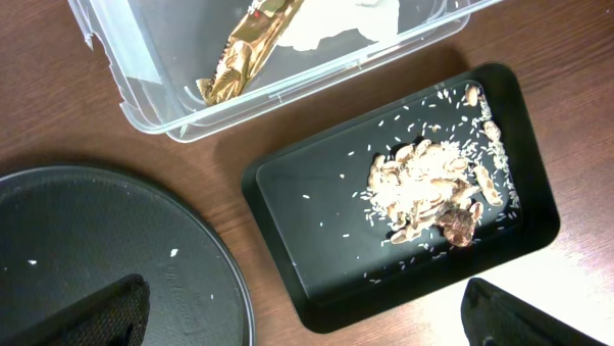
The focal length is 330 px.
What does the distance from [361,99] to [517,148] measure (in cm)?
16.2

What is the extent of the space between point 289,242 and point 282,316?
8.6 centimetres

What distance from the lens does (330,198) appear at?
0.347m

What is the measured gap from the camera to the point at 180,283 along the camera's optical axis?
0.353 m

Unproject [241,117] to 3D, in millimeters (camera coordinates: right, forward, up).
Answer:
(-66, 333, 55)

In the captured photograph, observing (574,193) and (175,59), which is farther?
(574,193)

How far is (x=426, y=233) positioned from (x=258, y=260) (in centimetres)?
18.2

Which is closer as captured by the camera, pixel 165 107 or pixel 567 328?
pixel 567 328

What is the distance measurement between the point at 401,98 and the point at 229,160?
182mm

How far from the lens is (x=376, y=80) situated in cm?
33.4

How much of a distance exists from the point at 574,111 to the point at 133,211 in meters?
0.470

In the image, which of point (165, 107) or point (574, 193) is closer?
point (165, 107)

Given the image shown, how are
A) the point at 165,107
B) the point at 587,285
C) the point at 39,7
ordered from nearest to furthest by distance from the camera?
the point at 165,107, the point at 39,7, the point at 587,285

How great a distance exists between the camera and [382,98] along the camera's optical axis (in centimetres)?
33.6

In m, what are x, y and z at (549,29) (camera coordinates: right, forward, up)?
(0.242, 0.331, 0.144)

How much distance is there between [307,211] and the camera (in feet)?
1.142

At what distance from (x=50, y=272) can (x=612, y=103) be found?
2.021 ft

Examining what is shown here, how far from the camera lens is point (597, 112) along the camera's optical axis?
0.343 meters

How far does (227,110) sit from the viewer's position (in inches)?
12.87

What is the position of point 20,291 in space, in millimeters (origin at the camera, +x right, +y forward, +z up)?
(-309, 350, -128)

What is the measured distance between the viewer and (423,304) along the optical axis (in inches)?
14.35

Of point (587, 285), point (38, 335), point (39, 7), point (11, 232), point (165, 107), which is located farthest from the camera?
point (587, 285)

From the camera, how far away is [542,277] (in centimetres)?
36.4
